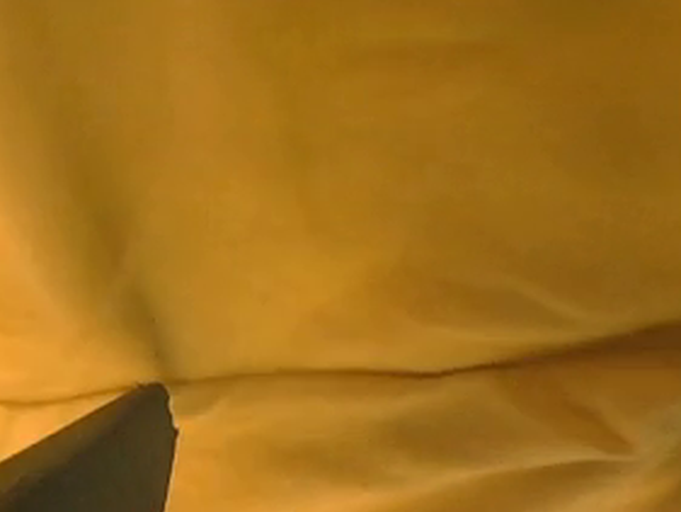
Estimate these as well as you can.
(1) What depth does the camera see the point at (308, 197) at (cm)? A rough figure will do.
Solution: 14 cm
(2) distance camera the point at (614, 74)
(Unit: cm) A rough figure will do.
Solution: 12 cm
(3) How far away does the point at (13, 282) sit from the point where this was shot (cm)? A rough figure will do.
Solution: 16 cm
